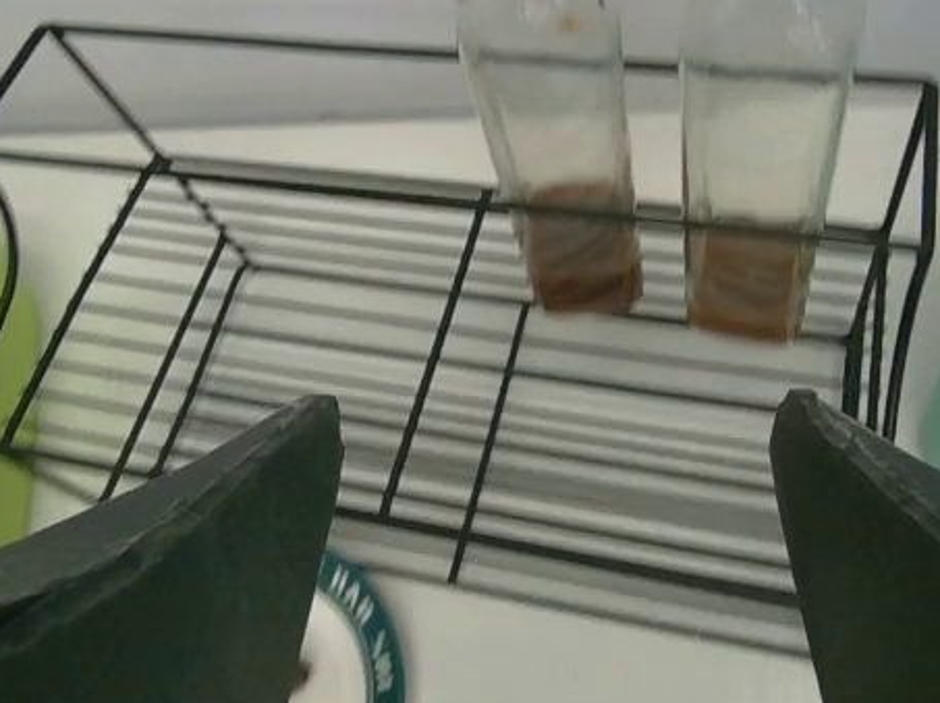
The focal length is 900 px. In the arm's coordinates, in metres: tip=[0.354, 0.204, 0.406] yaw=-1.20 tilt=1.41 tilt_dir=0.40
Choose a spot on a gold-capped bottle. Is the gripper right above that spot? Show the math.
Gold-capped bottle: at (540, 38)
Where the gripper would land: (675, 699)
Error right in the picture ≈ -0.017 m
Error up in the picture ≈ 0.153 m
Picture right, in the arm's axes = (cos(yaw), sin(yaw)) = (cos(-1.20), sin(-1.20)) = (0.362, -0.932)
Picture up, in the arm's axes = (-sin(yaw), cos(yaw)) = (0.932, 0.362)
Move = error right × picture right + error up × picture up = -0.017 × (0.362, -0.932) + 0.153 × (0.932, 0.362) = (0.136, 0.071) m
Goal = tip + move = (0.354, 0.204) + (0.136, 0.071) = (0.490, 0.275) m
Distance to move = √(0.136² + 0.071²) = 0.153 m
Lined up (within 0.02 m)? 0.153 ≥ 0.02, so no
